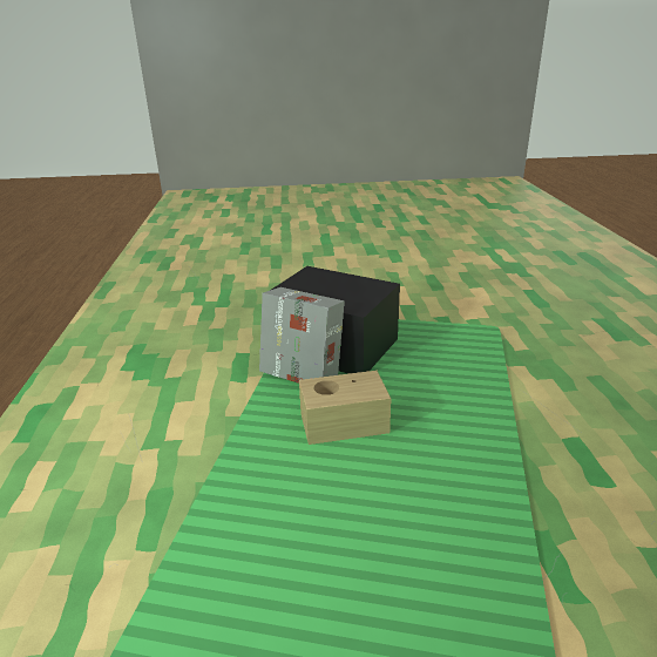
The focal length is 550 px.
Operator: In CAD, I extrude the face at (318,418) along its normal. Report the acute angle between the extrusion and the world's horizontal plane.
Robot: 0°
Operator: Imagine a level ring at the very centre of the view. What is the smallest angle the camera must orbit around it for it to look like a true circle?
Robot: 62°
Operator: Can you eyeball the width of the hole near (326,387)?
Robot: 22 millimetres
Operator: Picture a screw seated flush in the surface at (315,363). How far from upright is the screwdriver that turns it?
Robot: 79°
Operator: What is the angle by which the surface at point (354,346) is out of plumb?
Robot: 0°
